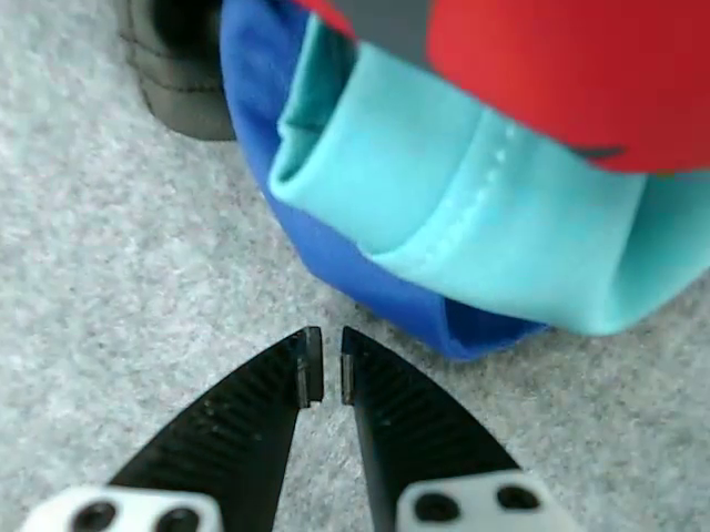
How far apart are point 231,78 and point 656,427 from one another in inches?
5.50

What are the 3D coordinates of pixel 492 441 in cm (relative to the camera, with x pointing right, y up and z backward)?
(2.6, -3.2, -8.9)

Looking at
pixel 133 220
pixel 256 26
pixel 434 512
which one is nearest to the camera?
pixel 434 512

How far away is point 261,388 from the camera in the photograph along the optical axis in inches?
4.11

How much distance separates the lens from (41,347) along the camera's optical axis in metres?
0.136

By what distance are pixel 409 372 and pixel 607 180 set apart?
0.062 meters

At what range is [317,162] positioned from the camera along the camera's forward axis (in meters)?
0.061

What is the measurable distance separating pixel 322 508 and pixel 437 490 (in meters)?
0.078

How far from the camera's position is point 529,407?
13.6 cm

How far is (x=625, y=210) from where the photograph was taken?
0.065 meters

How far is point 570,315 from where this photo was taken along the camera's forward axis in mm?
75

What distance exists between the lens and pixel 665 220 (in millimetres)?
70

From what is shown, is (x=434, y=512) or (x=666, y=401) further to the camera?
(x=666, y=401)

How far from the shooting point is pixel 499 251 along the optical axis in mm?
66

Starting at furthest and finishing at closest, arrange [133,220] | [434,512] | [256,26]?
[133,220] > [256,26] > [434,512]

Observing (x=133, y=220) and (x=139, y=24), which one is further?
(x=133, y=220)

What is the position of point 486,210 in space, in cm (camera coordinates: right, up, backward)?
(1.8, 0.6, -6.2)

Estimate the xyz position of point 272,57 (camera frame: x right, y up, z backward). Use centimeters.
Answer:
(-1.4, 4.2, -10.4)

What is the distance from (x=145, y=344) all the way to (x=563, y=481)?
120 millimetres

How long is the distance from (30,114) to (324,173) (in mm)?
100

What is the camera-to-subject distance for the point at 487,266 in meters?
0.068

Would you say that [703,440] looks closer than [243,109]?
No

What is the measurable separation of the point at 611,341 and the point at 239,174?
0.105 metres
